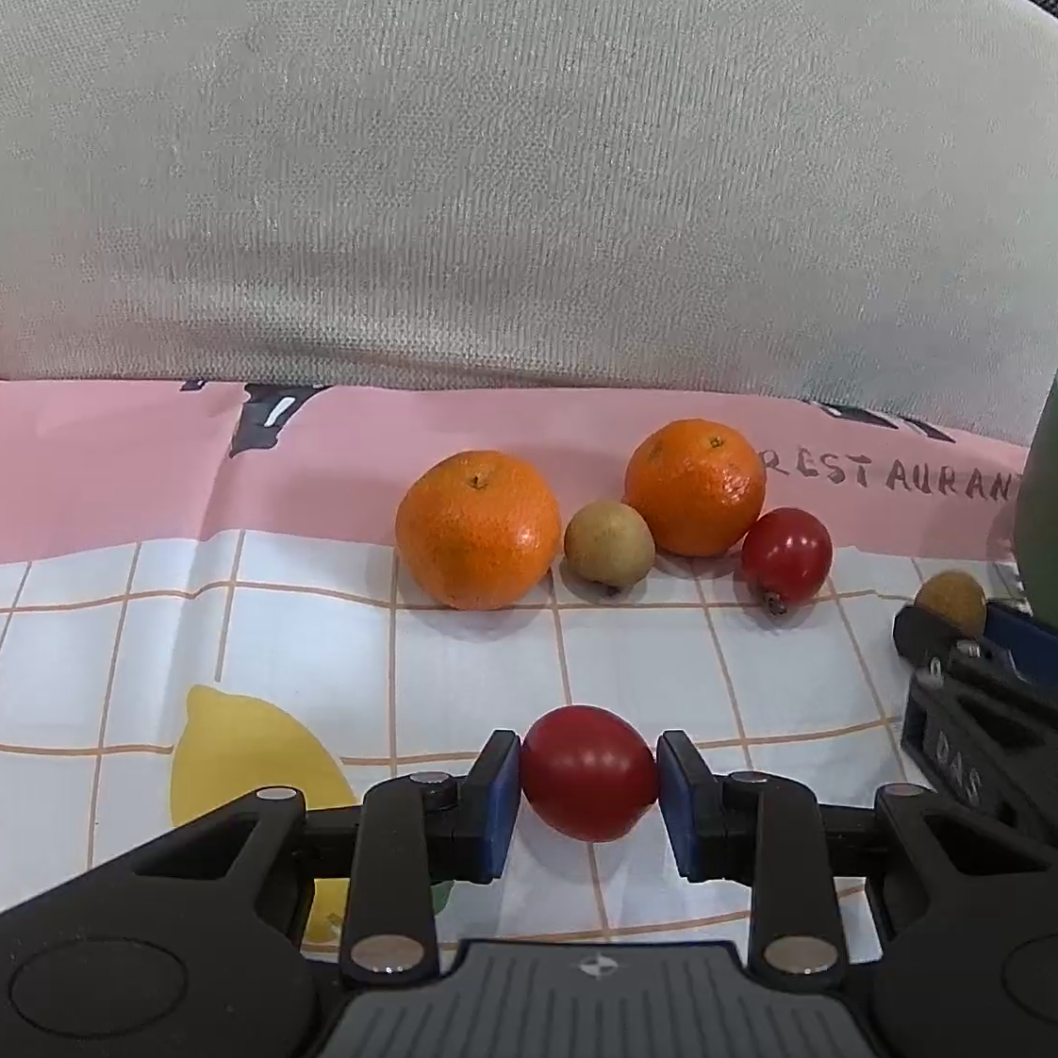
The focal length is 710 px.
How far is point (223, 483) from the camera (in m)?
0.209
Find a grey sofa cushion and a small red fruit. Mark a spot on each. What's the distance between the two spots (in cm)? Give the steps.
Grey sofa cushion: at (498, 188), depth: about 26.3 cm
Small red fruit: at (587, 770), depth: about 13.4 cm
Gap across the image: about 20.6 cm
Depth gap = 26.3 - 13.4 = 12.9 cm
Straight-line distance = sqrt(gap across the image^2 + depth gap^2) = sqrt(20.6^2 + 12.9^2) = 24.3 cm
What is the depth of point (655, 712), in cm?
19.7
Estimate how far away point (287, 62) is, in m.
0.213
